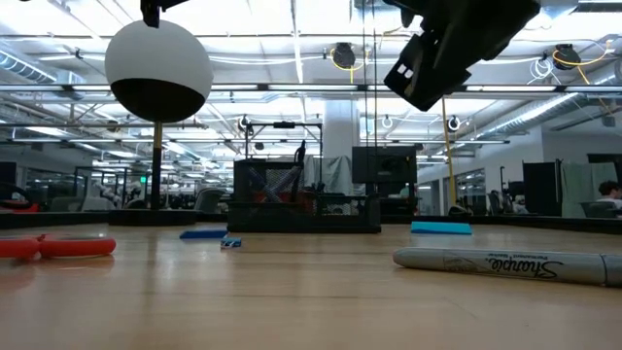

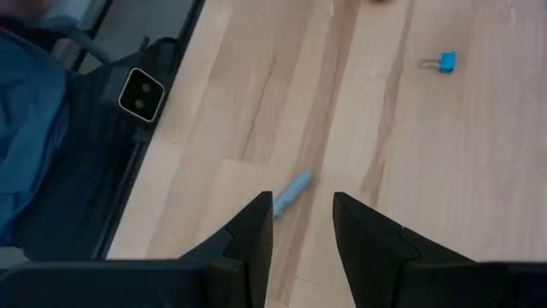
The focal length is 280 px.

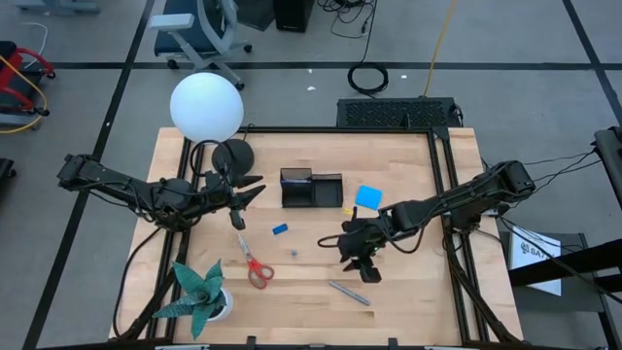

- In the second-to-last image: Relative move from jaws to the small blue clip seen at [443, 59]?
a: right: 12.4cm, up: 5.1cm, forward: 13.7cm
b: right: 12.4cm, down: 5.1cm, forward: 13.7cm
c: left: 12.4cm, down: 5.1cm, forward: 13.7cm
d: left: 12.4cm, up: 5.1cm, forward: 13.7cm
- a
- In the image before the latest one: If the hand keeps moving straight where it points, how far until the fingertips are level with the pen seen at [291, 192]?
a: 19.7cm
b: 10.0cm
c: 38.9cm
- b
